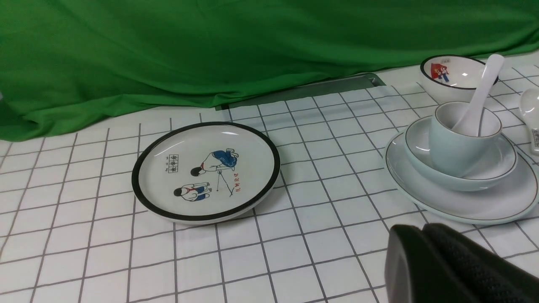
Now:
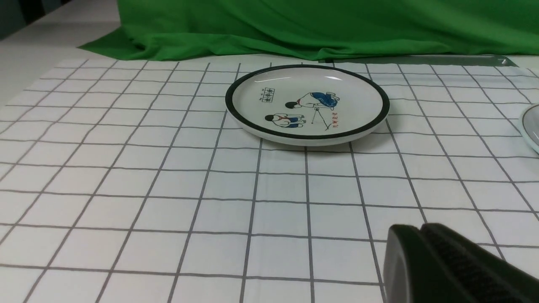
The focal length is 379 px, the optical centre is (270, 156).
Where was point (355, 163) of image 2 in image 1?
[258, 227]
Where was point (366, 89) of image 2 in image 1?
[259, 143]
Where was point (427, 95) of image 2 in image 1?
[311, 134]
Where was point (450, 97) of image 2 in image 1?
[330, 133]
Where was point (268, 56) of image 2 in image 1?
[166, 109]
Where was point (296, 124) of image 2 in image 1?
[203, 195]
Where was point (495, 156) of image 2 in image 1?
[368, 194]
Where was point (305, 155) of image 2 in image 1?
[216, 228]
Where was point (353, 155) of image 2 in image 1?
[256, 218]
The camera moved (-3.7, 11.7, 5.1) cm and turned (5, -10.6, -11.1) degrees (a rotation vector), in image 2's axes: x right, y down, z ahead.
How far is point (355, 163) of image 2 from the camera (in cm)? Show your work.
Match in image 1: (258, 227)
Lens distortion: small
Corrected for the turn = (258, 227) rotated by (-5, 10.6, 11.1) degrees = (311, 266)
Shift in y = 266 - 163 = 103 px
Pixels from centre = 266 - 156 = 110 px
Depth = (focal length * move down - pixels from centre * move ahead) / shift = (379 * 11.7 - 110 * 5.1) / 103 = (4434.3 - 561) / 103 = 3873.3 / 103 = 37.6 cm
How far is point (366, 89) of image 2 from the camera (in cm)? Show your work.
Match in image 1: (259, 143)
Lens distortion: small
Corrected for the turn = (259, 143) rotated by (-5, 10.6, 11.1) degrees = (329, 181)
Shift in y = 181 - 89 = 92 px
Pixels from centre = 181 - 156 = 25 px
Depth = (focal length * move down - pixels from centre * move ahead) / shift = (379 * 11.7 - 25 * 5.1) / 92 = (4434.3 - 127.5) / 92 = 4306.8 / 92 = 46.8 cm
